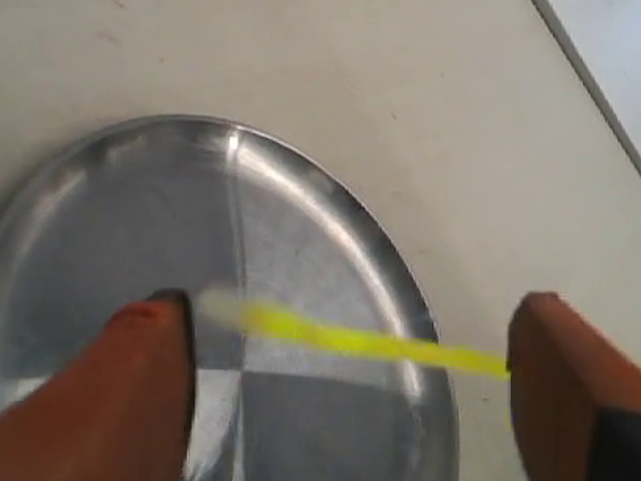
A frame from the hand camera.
Q: What horizontal-and-vertical displacement aligns the gripper with the plate at x=319, y=453, in cm? Round it.
A: 2 centimetres to the left and 21 centimetres down should do it.
Q: The plate at x=319, y=453 is how far from the camera, in cm? Round it.
A: About 39 centimetres.
